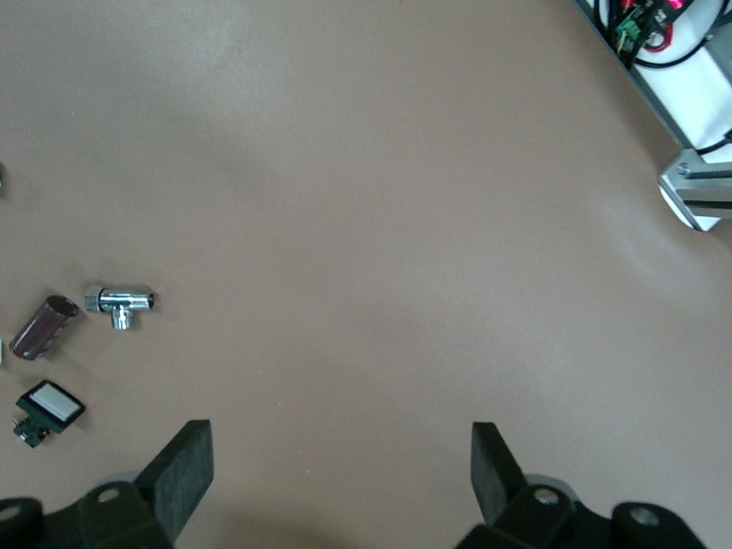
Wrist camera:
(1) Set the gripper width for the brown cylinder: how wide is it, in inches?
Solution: Around 1 inch.
